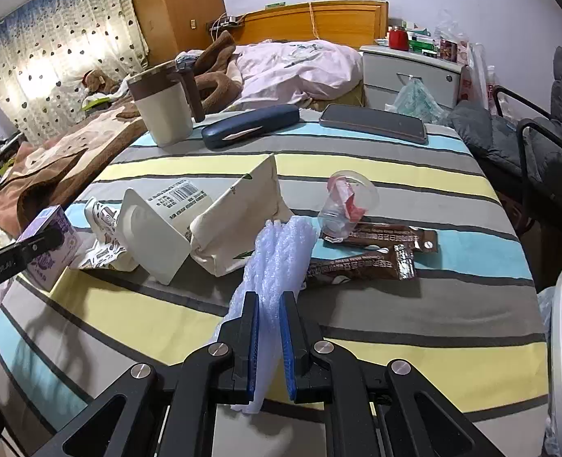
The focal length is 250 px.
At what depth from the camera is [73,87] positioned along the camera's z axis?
1449 mm

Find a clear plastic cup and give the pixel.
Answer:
(346,206)

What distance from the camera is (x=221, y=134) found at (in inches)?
12.49

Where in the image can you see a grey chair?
(556,130)

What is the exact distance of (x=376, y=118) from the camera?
334mm

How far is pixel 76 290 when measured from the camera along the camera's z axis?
0.176 metres

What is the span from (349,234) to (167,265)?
135 mm

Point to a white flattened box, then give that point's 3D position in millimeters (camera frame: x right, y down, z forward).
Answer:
[239,220], at (-29, -6, 171)

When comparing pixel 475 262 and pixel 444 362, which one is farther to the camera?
pixel 475 262

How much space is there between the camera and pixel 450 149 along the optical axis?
27.9 cm

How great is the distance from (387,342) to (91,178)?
1.753 feet

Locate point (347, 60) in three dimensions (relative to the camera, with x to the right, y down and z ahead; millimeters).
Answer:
(279, -675, 821)

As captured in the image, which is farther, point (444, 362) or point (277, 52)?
point (277, 52)

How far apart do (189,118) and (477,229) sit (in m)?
0.421

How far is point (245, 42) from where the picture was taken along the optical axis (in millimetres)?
1492

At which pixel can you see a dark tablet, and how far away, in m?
(372, 122), 0.326 m

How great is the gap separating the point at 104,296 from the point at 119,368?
71 millimetres

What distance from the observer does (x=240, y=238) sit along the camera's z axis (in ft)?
0.564

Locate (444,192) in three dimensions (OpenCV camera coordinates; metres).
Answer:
(0.169, -0.039, 0.218)

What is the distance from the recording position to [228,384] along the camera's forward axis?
2.46 inches

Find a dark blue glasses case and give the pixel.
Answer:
[250,124]
